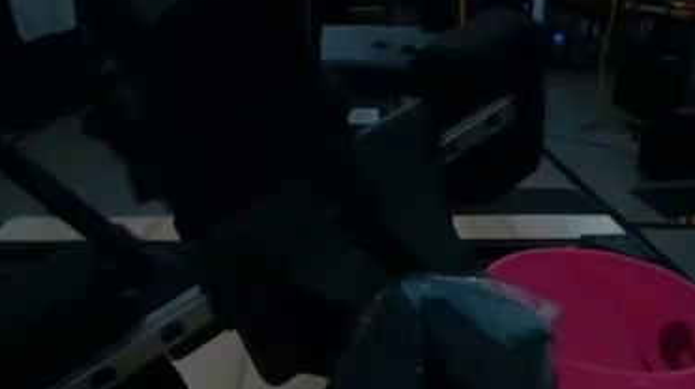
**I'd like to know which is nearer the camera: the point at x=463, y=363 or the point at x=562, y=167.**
the point at x=463, y=363

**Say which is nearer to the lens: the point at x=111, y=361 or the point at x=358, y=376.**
the point at x=358, y=376

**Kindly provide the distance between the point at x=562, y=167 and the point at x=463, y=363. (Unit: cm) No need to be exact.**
371 centimeters

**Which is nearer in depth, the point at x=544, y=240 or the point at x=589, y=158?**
the point at x=544, y=240

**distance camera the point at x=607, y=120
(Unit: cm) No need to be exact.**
426 centimeters

